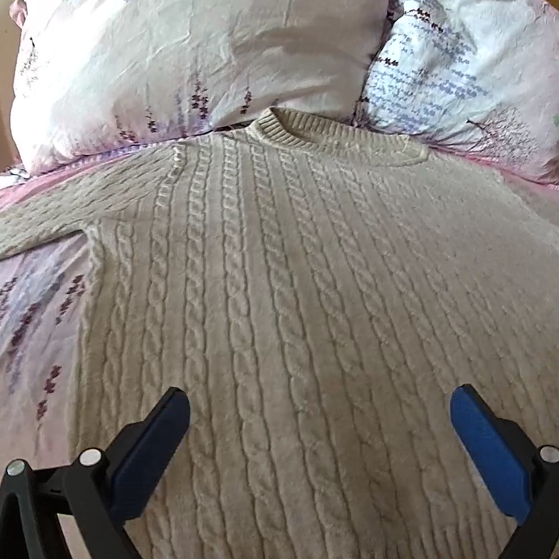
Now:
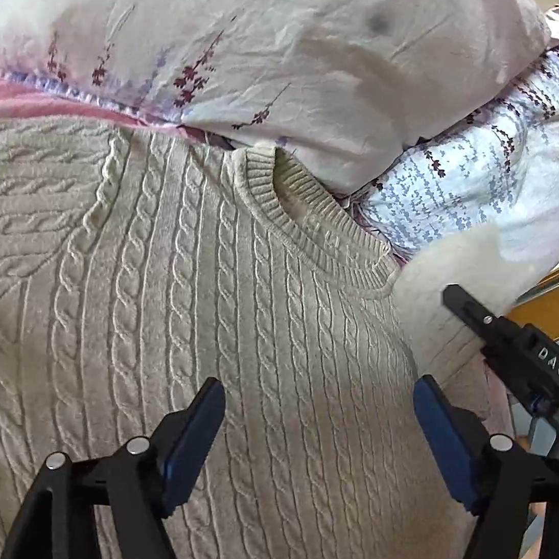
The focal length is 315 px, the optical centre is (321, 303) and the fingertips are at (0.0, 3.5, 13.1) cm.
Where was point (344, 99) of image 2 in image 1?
[284, 60]
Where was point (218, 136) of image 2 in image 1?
[238, 124]
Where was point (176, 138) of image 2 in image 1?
[212, 133]
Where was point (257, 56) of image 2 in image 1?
[221, 70]
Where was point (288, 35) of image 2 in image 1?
[225, 51]
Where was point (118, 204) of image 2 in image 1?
[187, 166]
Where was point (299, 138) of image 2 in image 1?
[281, 96]
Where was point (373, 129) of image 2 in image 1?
[320, 65]
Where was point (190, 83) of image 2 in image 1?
[200, 102]
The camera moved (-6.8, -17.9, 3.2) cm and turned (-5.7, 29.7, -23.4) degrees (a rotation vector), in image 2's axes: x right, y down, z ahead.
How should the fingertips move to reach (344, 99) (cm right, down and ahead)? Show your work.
In image 1: (284, 60)
Lens distortion: too large to triangulate
Estimated depth ≈ 19.4 cm
Right of the camera ≈ 1.7 cm
Down from the camera ≈ -14.8 cm
Offset = (right, down, depth) - fingertips = (1.7, -14.8, 19.4) - (0.0, 3.5, 13.1) = (1.7, -18.3, 6.3) cm
Between the fingers? no
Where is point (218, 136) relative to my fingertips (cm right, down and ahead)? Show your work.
In image 1: (238, 124)
Lens distortion: too large to triangulate
Estimated depth ≈ 22.6 cm
Right of the camera ≈ -8.6 cm
Down from the camera ≈ -14.0 cm
Offset = (right, down, depth) - fingertips = (-8.6, -14.0, 22.6) - (0.0, 3.5, 13.1) = (-8.6, -17.5, 9.5) cm
Between the fingers? no
